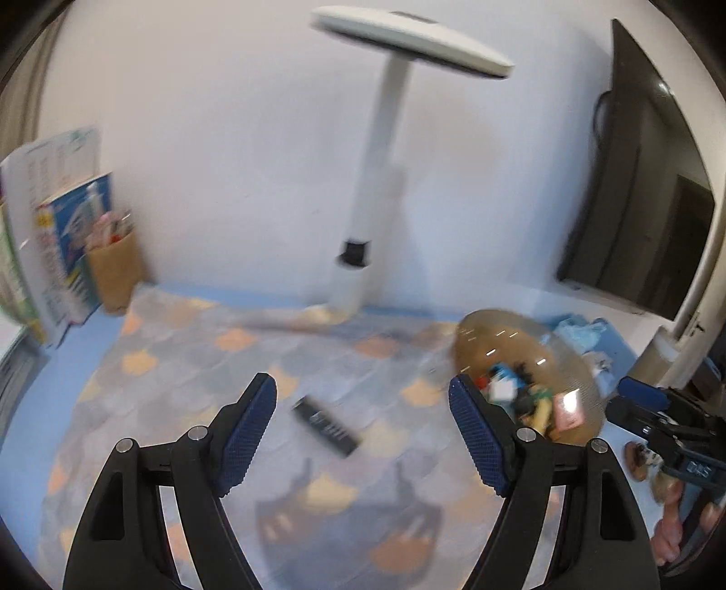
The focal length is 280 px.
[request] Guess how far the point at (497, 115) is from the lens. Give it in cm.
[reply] 31.8 centimeters from the camera.
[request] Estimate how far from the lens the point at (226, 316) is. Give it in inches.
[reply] Approximately 14.1 inches.
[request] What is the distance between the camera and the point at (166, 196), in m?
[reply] Around 0.337 meters.
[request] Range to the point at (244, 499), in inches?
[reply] Depth: 7.6 inches.
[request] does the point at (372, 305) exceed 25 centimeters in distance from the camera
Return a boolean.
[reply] true
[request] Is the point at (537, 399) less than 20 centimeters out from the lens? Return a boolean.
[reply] false
